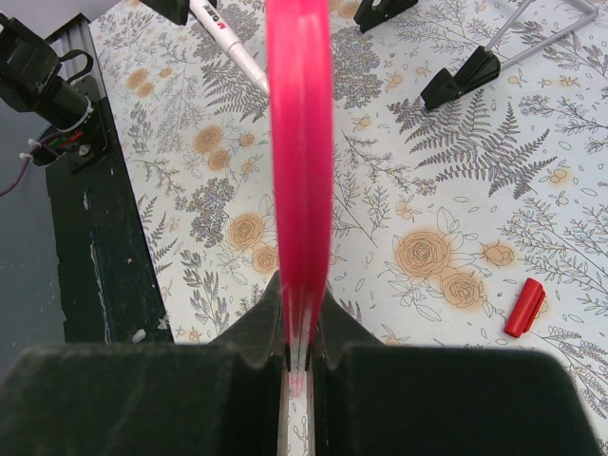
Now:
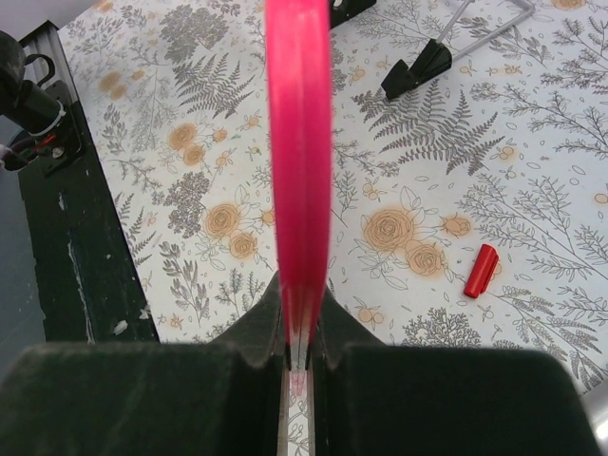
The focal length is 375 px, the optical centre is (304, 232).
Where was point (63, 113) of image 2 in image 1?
[90, 110]
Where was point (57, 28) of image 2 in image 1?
[89, 21]
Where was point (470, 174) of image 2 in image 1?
[516, 197]
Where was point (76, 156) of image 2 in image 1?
[102, 154]
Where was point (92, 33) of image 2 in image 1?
[122, 28]
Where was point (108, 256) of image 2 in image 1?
[129, 260]
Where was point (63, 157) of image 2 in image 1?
[89, 154]
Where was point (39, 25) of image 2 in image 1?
[71, 17]
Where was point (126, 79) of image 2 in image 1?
[154, 76]
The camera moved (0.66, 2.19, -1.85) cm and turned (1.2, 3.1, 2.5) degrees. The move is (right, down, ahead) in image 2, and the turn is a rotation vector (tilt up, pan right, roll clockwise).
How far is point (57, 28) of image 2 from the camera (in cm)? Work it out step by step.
Same point in image 1: (89, 21)
Lens distortion: small
With the camera's turn undone = (89, 21) rotated by (-1.2, -3.1, -2.5) degrees = (55, 34)
Shift in y = 34 - 28 = 6 px, too small to triangulate
Estimated depth ≈ 71.8 cm
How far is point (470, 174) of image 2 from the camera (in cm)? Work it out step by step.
Same point in image 1: (516, 197)
Lens distortion: small
With the camera's turn undone = (516, 197) rotated by (-1.2, -3.1, -2.5) degrees = (488, 197)
Shift in y = 197 - 174 = 23 px
Pixels from centre = 197 - 232 = -35 px
Depth = (focal length · move down - pixels from centre · move ahead) / shift = (375 · 2.19 - (-35) · (-1.85)) / 23 = (821.25 - 64.75) / 23 = 756.5 / 23 = 32.9 cm
